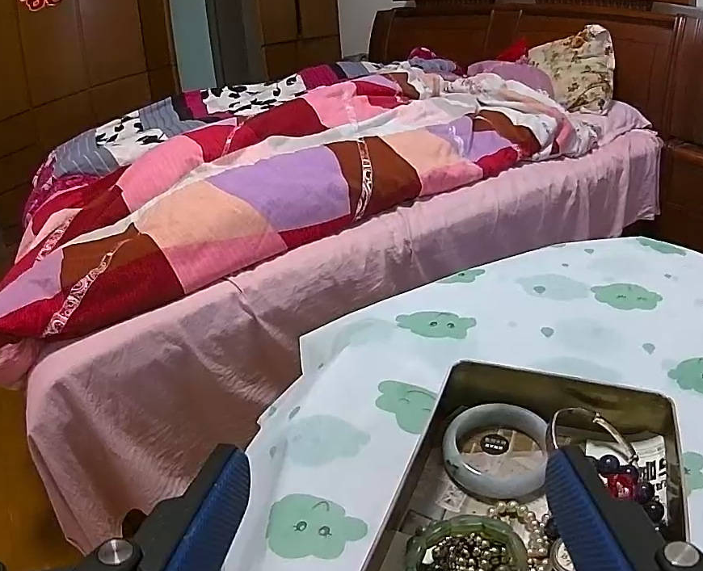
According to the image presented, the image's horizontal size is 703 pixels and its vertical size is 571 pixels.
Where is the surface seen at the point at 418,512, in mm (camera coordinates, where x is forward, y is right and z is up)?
(256, 36, -127)

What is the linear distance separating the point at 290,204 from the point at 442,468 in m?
0.70

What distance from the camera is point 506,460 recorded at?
285 millimetres

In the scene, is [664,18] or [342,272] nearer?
[342,272]

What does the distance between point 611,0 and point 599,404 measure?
6.463 ft

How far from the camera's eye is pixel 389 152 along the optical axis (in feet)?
3.53

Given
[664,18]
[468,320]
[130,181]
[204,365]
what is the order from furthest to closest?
[664,18] → [130,181] → [204,365] → [468,320]

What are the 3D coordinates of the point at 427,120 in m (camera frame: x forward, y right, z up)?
(1.279, 0.196, 0.445)

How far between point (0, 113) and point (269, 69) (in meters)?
1.79

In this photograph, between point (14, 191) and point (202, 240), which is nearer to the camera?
point (202, 240)

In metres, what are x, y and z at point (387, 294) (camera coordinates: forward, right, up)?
(0.955, 0.069, -0.017)

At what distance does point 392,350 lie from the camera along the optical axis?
1.265 ft

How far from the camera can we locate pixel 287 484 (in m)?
0.29

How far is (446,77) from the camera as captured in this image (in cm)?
178.0

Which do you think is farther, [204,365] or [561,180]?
[561,180]

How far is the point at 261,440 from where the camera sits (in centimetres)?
35.8

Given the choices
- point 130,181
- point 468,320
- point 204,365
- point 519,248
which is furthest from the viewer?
point 519,248

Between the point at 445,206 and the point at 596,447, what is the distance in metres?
0.82

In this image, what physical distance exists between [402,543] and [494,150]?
44.89 inches

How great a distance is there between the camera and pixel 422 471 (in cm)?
27.8

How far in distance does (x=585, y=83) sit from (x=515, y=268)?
55.88 inches

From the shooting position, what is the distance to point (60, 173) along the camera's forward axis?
139.5cm

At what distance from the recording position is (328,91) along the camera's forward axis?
133.0 cm
